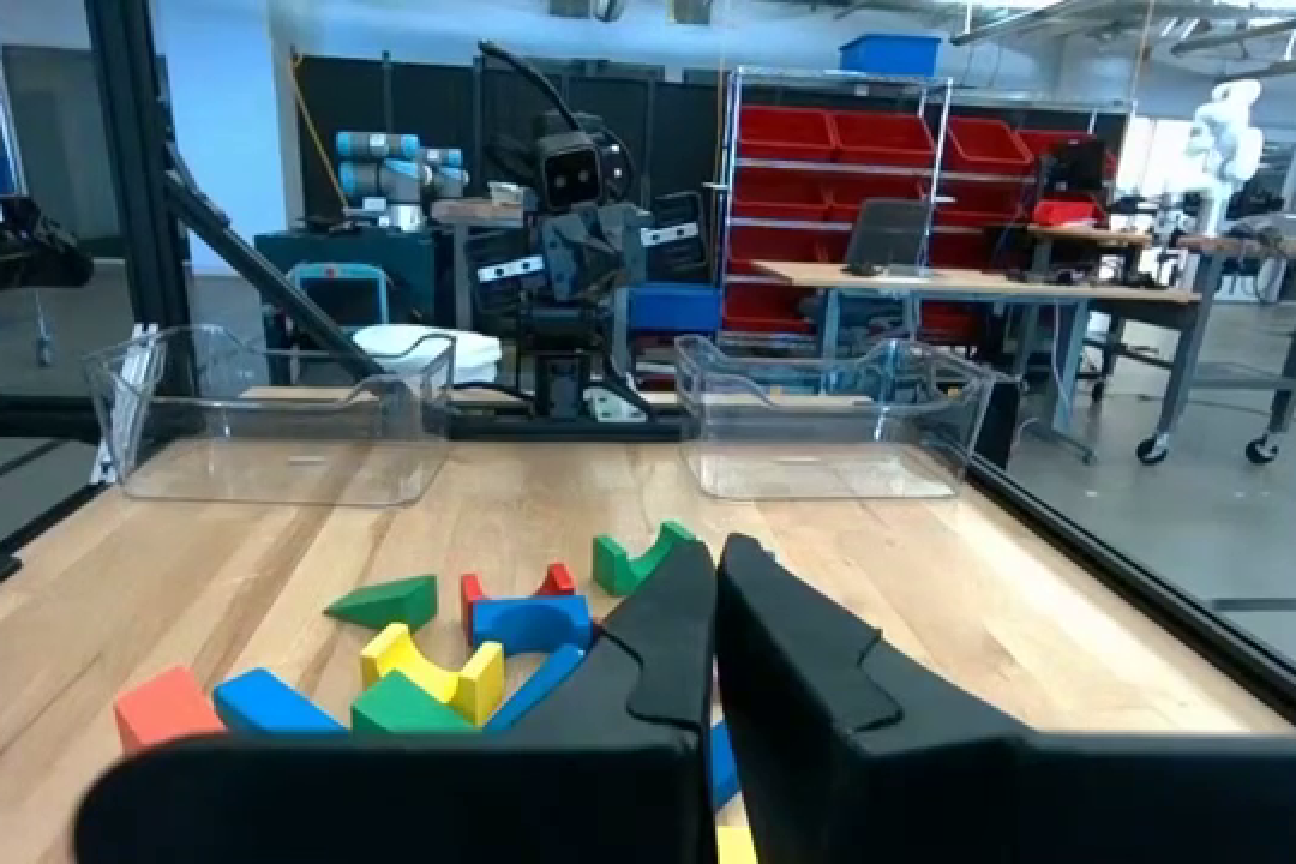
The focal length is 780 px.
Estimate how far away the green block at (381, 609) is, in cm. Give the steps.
Real size ~ 5.7 cm
Opposite edges: (336, 618), (435, 599)
Size in pixels = sqrt((435 - 336)**2 + (618 - 599)**2) = 101 px
Distance = focal length * real size / size in pixels = 780 * 5.7 / 101 = 44.0 cm
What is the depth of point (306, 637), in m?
0.423
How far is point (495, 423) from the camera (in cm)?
75.2
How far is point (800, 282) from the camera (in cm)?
318.5
